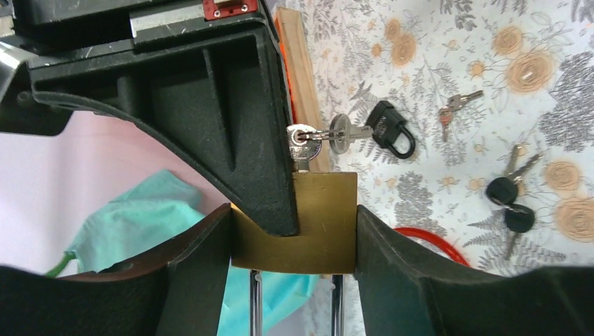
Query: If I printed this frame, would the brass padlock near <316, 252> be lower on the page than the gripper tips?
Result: yes
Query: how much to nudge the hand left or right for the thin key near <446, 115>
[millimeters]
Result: right by 187 millimeters
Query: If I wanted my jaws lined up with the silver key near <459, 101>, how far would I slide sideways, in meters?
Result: right by 0.194 meters
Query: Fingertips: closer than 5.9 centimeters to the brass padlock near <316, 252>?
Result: yes
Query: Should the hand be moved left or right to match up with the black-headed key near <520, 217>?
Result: right
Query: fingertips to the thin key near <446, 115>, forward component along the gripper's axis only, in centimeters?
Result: 21.3 centimeters
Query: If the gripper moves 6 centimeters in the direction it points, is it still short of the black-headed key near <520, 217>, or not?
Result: yes
